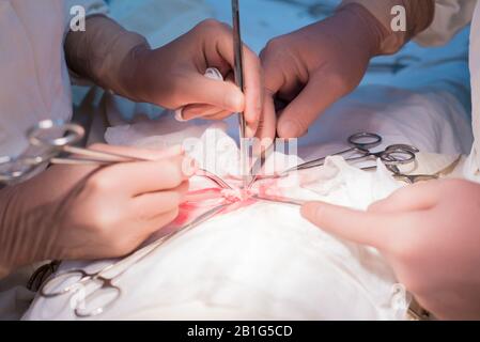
Q1. Give me the range from the camera to the surgical scissors located at [108, 276].
A1. 71.6 cm.

Q2. How much deeper does the spot at pixel [163, 70] sit in the image than the spot at pixel [19, 195]?
A2. 16.1 cm.

Q3. How much distance separates the camera from the spot at pixel [421, 268]?
A3. 67.9 cm.

Q4. Depth of the spot at pixel [351, 190] from the viewer?
A4. 78.0 cm.

